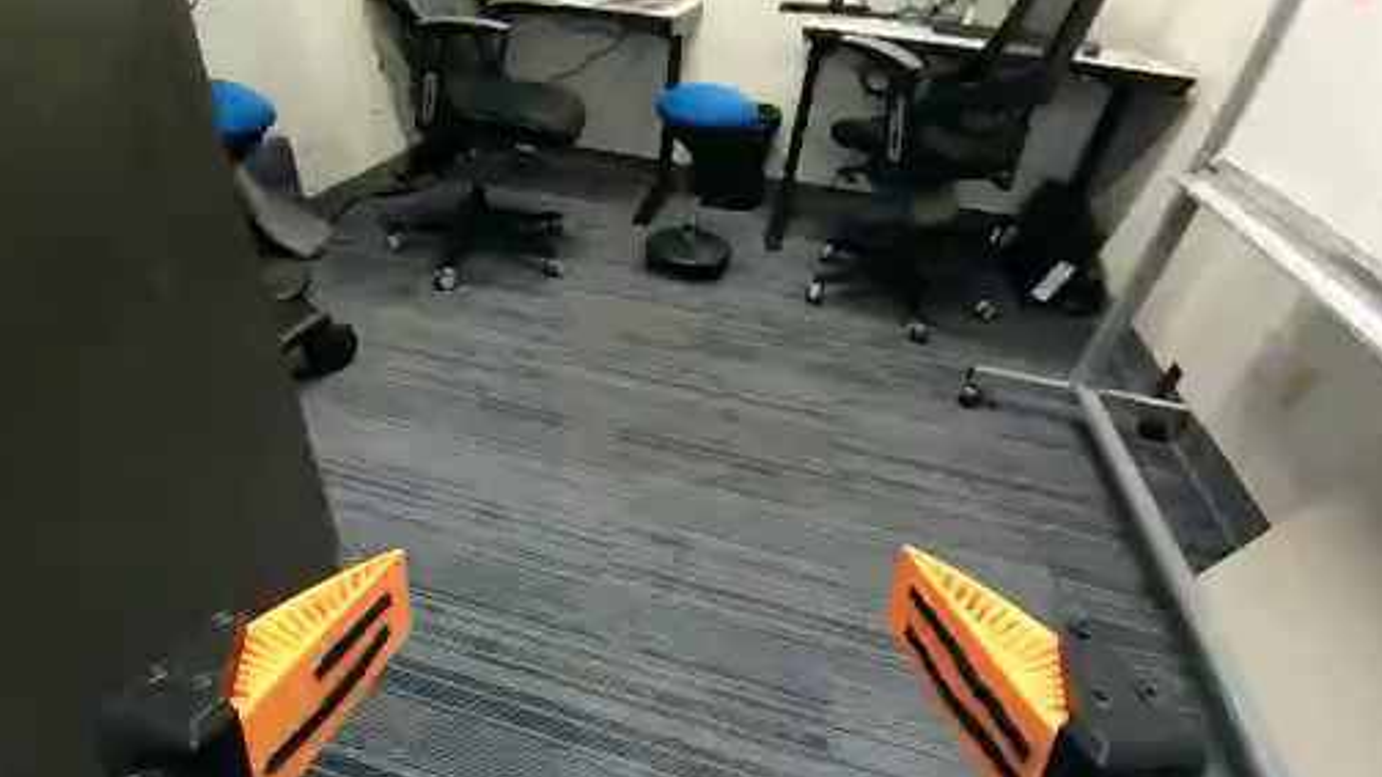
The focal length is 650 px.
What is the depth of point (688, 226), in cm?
241.0
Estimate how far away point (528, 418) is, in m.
1.653
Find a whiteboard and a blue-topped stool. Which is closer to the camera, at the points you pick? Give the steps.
Whiteboard: pixel (1361, 130), depth ≈ 101.2 cm
Blue-topped stool: pixel (726, 130), depth ≈ 202.4 cm
Depths: 101.2 < 202.4
Closer to the camera: whiteboard
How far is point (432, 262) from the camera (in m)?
2.306
